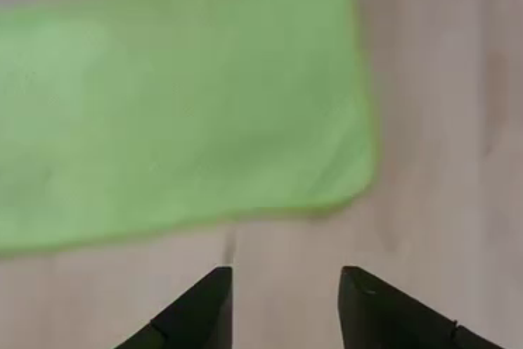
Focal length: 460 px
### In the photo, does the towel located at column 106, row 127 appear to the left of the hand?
yes

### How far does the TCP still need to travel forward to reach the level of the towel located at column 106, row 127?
around 17.3 centimeters

